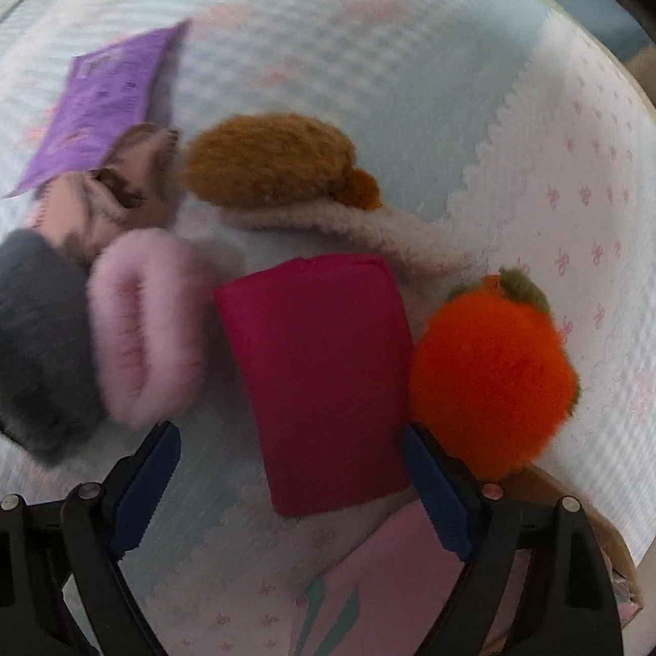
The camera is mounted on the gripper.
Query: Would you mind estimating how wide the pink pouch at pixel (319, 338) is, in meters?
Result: About 0.050 meters.
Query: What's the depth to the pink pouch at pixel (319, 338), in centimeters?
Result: About 8.7 centimeters.
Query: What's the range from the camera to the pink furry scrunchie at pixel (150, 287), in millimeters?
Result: About 91 millimeters.
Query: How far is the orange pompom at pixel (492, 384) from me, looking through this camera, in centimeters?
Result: About 8.1 centimeters.
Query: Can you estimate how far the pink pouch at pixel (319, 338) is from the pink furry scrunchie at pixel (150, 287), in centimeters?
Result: About 5.5 centimeters.
